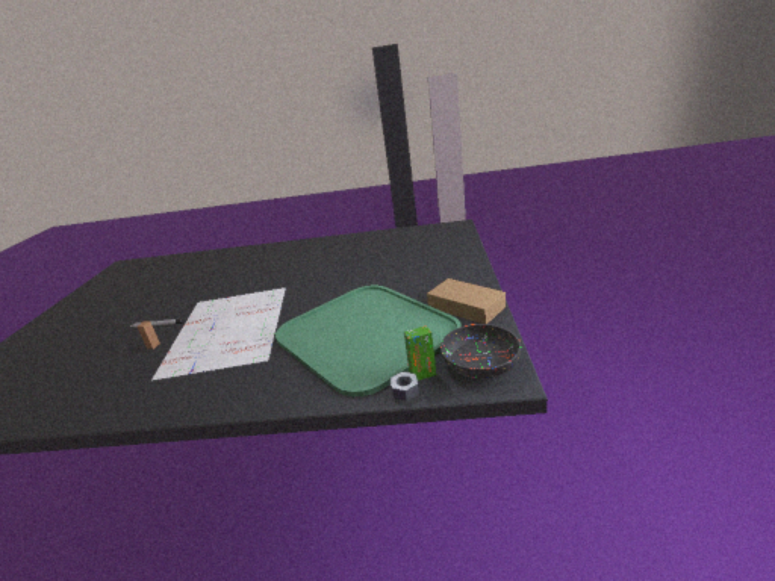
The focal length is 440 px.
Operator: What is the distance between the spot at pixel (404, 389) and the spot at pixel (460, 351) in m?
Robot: around 0.138 m
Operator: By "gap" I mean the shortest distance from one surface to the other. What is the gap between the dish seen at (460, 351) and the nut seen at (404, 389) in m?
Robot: around 0.052 m
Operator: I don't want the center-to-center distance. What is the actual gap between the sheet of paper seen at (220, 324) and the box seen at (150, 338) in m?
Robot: around 0.031 m
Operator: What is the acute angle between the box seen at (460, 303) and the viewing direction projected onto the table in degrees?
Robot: around 44°
